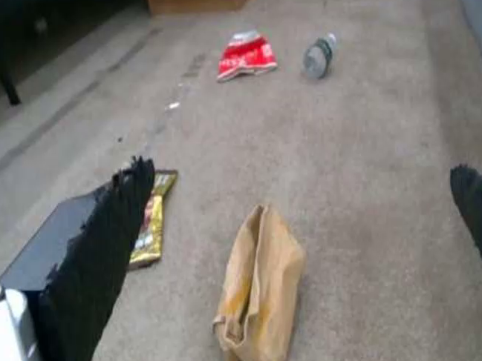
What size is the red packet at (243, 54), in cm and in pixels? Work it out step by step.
Physical span ~ 14.3 cm
Endpoints: (221, 59), (271, 48)
Apparent span = sqrt((271 - 221)**2 + (59 - 48)**2) = 51 px
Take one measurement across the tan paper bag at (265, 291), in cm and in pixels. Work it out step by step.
Physical span ~ 9.2 cm
Endpoints: (223, 283), (296, 297)
Apparent span = sqrt((296 - 223)**2 + (297 - 283)**2) = 74 px
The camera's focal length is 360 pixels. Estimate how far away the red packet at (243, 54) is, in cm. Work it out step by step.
Depth = focal length * physical span / apparent span = 360 * 14.3 / 51 = 100.9 cm
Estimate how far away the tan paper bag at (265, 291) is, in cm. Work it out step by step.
Depth = focal length * physical span / apparent span = 360 * 9.2 / 74 = 44.8 cm
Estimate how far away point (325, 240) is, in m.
0.55
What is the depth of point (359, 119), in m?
0.78
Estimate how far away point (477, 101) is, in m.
0.76
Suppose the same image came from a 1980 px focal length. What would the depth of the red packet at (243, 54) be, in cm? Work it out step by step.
Depth = focal length * physical span / apparent span = 1980 * 14.3 / 51 = 555.2 cm
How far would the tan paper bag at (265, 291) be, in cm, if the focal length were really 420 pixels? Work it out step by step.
Depth = focal length * physical span / apparent span = 420 * 9.2 / 74 = 52.2 cm
